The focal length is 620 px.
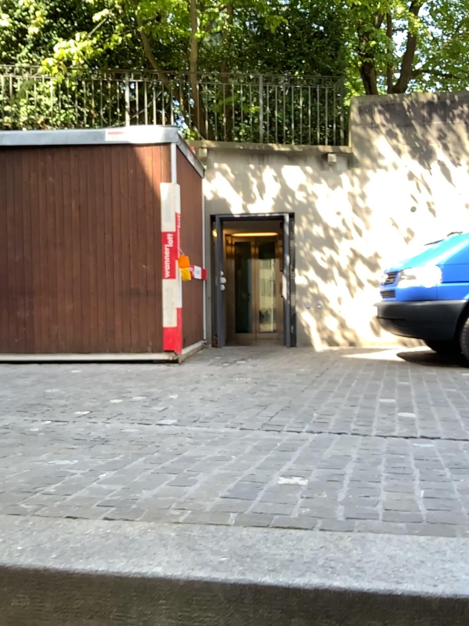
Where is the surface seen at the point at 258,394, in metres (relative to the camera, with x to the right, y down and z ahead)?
(0.17, 0.56, 4.25)

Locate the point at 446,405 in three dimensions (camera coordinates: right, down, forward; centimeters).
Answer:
(128, 56, 372)

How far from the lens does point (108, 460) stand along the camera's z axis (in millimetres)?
2339

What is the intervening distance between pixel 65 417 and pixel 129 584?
7.28 feet

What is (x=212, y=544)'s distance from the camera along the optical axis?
56.3 inches

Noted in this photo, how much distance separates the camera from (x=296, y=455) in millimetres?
2437

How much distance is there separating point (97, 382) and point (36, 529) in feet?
11.1

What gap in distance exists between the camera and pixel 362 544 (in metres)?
1.41

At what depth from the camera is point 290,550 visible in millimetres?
1381

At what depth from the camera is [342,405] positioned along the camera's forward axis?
12.5 ft

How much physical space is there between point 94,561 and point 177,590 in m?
0.21

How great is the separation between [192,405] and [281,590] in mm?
2560

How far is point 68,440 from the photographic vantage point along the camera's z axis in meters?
2.77

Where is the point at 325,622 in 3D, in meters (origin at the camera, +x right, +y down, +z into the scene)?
(0.18, 0.62, 1.23)

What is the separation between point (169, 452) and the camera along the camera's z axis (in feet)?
8.18

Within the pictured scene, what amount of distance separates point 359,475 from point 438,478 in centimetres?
25

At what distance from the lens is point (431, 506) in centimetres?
168
